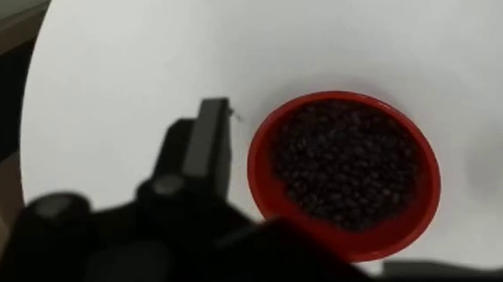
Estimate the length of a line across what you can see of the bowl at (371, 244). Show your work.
Actual size ≈ 16.2 cm
Edges: (258, 127), (434, 214)
Size in the image = √((434 - 258)² + (214 - 127)²) = 196 px
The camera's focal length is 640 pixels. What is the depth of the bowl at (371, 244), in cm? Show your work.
Depth = focal length · actual size / size in the image = 640 · 16.2 / 196 = 52.9 cm
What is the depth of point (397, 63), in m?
0.554
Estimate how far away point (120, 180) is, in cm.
66.4
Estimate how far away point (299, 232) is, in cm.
9.6
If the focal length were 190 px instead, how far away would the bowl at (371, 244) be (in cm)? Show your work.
Depth = focal length · actual size / size in the image = 190 · 16.2 / 196 = 15.7 cm
